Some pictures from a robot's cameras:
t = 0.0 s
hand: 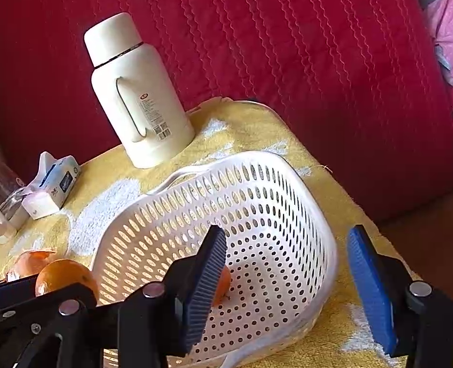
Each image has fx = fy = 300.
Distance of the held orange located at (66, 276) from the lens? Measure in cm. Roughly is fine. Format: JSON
{"estimate_cm": 14}
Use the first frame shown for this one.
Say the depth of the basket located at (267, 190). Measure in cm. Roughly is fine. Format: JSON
{"estimate_cm": 24}
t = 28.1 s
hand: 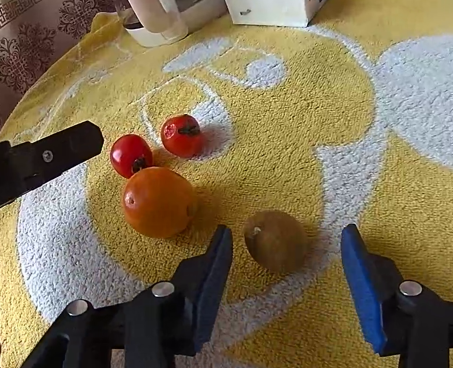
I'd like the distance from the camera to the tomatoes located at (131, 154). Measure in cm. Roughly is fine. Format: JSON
{"estimate_cm": 19}
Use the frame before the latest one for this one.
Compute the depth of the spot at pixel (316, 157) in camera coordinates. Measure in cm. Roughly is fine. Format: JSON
{"estimate_cm": 97}
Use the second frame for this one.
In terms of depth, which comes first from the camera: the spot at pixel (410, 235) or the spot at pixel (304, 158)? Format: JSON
{"estimate": "spot at pixel (410, 235)"}
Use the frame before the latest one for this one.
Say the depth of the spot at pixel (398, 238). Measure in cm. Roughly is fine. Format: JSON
{"estimate_cm": 96}
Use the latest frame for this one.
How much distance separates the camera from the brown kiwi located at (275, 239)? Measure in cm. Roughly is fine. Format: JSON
{"estimate_cm": 12}
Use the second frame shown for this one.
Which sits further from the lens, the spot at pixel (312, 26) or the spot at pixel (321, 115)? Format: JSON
{"estimate": "spot at pixel (312, 26)"}
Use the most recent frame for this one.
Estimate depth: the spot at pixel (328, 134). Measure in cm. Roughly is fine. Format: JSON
{"estimate_cm": 17}
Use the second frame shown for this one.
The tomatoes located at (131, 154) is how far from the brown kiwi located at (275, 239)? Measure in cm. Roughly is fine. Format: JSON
{"estimate_cm": 11}
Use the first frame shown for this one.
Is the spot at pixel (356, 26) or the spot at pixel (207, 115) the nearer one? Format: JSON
{"estimate": "spot at pixel (207, 115)"}
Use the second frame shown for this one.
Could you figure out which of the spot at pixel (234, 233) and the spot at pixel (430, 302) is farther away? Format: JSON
{"estimate": "spot at pixel (234, 233)"}
